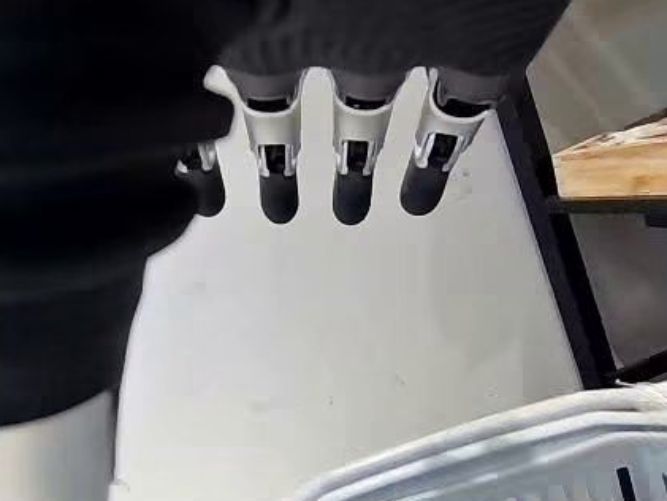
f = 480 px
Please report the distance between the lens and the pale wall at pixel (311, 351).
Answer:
62.5 centimetres
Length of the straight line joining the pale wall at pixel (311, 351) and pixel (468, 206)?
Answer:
30.1 centimetres
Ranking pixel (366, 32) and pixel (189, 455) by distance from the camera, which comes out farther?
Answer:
pixel (189, 455)
